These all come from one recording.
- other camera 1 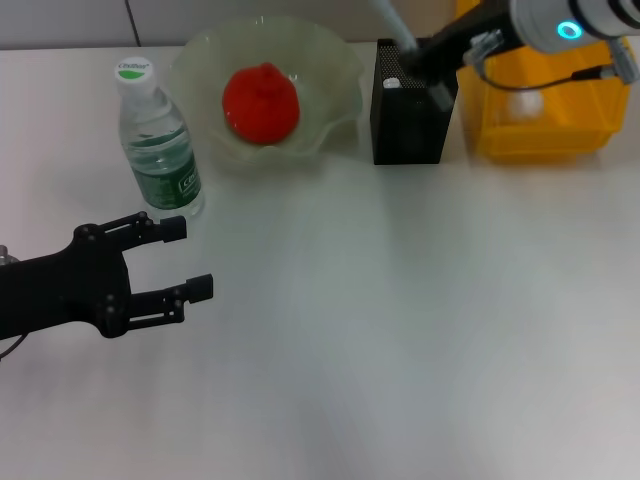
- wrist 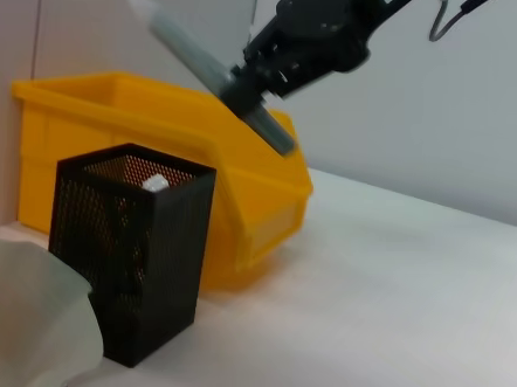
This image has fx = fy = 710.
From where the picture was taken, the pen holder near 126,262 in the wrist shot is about 41.2 cm away.
